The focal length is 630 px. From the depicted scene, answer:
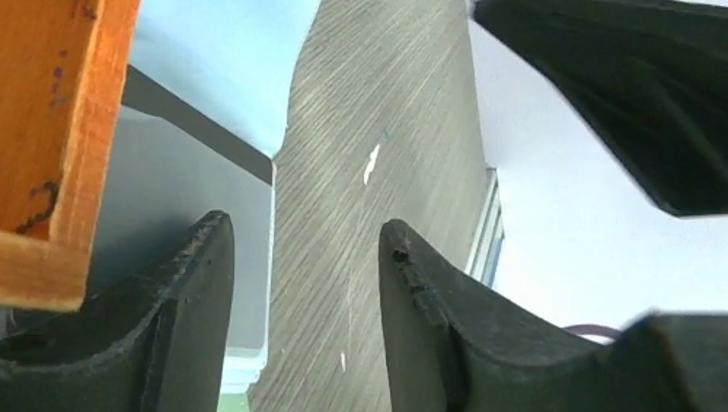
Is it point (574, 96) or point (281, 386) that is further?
point (281, 386)

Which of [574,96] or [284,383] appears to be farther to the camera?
[284,383]

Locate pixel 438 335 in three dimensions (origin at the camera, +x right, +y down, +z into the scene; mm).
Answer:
(9, 16, 81)

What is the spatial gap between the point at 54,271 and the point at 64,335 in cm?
2.0

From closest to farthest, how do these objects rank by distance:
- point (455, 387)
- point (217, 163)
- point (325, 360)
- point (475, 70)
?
point (455, 387)
point (217, 163)
point (325, 360)
point (475, 70)

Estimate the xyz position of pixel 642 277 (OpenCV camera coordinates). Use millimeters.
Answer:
(270, 68, 644)

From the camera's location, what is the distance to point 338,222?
25.7 cm

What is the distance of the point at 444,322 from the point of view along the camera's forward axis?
0.09m

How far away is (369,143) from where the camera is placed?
0.29m

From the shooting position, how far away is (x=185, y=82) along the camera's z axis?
14.3 centimetres

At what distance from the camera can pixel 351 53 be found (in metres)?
0.27

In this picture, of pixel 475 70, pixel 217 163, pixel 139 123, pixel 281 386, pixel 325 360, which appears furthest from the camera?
pixel 475 70

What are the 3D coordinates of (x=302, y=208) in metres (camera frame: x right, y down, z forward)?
(-0.023, 0.001, 0.226)

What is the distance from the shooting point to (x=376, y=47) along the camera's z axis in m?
0.31

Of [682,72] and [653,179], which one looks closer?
[682,72]

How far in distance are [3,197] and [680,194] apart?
0.16 metres

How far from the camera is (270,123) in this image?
0.18 metres

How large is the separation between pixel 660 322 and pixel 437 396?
4.6 centimetres

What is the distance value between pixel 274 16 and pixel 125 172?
0.256ft

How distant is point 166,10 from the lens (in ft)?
0.44

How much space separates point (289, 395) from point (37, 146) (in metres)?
0.17

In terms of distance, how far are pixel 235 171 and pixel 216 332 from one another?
0.05m

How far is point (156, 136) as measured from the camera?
13.2cm
